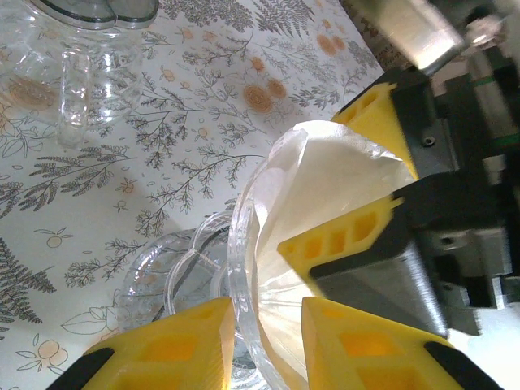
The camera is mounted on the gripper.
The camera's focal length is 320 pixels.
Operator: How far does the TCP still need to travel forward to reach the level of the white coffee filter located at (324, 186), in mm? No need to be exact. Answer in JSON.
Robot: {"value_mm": 56}
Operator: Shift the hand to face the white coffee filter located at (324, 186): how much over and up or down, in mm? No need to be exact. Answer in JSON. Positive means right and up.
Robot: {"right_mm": 25, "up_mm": 16}
